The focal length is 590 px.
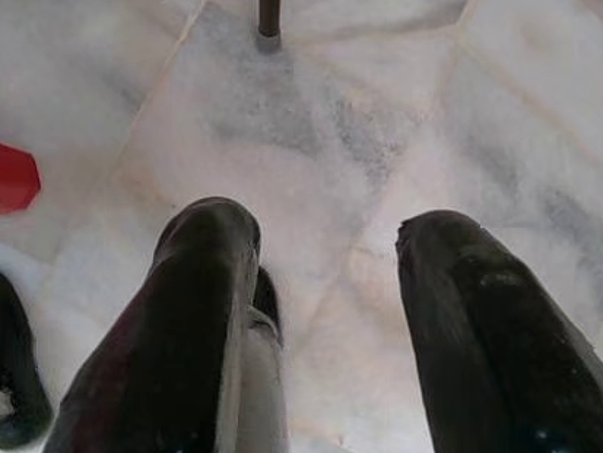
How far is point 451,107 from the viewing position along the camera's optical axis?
25.50 inches

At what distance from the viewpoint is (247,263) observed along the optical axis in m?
0.087

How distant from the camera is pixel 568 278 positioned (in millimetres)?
671

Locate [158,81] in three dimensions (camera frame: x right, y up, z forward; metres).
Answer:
(-0.159, 0.160, 0.635)

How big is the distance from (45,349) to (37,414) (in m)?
0.067

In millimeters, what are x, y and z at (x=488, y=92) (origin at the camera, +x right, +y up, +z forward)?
(206, 149, 649)

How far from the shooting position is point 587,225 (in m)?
0.667

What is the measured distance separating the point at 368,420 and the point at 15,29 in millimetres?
580

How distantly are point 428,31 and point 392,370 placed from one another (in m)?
0.378

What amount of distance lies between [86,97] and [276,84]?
0.685ft

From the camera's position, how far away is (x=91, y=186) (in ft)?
2.091

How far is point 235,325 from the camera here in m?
0.071

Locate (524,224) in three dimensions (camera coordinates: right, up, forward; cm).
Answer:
(24.8, 0.3, 66.3)

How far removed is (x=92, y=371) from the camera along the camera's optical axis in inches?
2.48

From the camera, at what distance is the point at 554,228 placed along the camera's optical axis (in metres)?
0.665

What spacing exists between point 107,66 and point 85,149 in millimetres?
95

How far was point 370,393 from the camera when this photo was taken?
66.3 cm

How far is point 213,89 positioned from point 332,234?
0.206 meters
